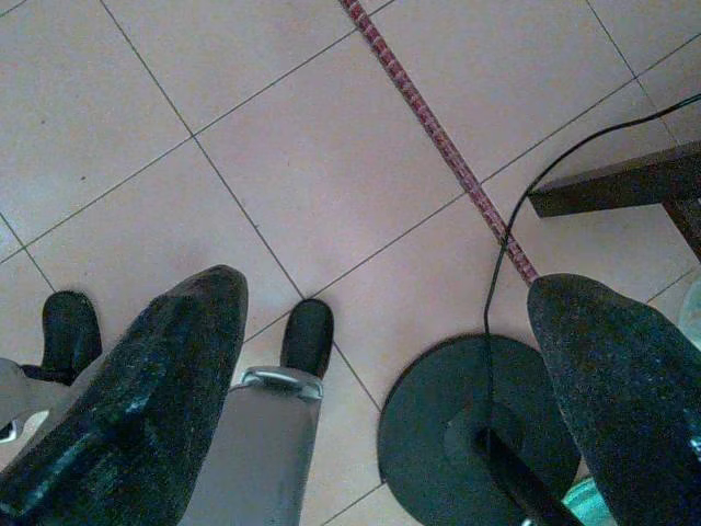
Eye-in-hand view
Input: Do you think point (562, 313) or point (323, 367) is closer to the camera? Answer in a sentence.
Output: It looks like point (562, 313) is nearer.
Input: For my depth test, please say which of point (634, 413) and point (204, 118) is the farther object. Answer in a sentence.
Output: Point (204, 118) is more distant.
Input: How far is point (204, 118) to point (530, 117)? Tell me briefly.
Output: Estimated: 49.3 cm.
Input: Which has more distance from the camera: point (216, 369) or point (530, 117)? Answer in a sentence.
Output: Point (530, 117) lies farther out.
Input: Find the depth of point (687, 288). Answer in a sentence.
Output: The camera is 69.4 cm from point (687, 288).
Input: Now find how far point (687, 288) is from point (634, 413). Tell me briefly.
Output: Roughly 79.8 cm.
